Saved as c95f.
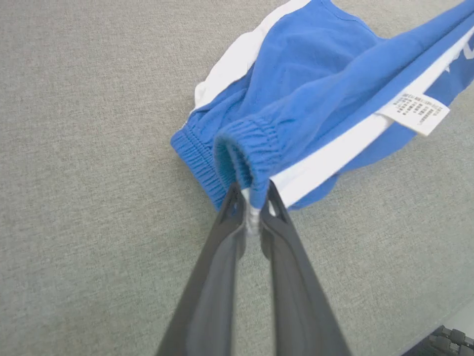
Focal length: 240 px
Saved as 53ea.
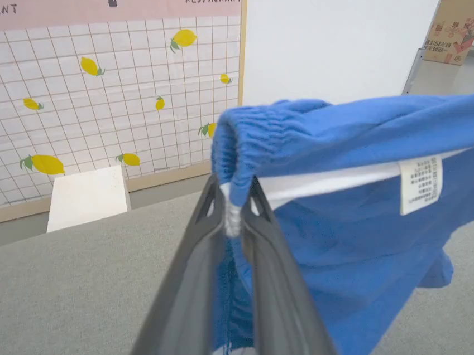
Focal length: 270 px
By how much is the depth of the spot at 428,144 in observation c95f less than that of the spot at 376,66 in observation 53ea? 121.7 cm
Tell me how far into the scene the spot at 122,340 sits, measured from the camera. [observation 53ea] 34.7 cm
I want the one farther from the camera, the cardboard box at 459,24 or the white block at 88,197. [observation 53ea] the cardboard box
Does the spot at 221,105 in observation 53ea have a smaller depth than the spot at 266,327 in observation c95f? no
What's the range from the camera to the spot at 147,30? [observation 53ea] 73.9 cm
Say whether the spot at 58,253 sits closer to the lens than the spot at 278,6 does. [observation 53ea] yes
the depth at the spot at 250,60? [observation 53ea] 112.8 cm
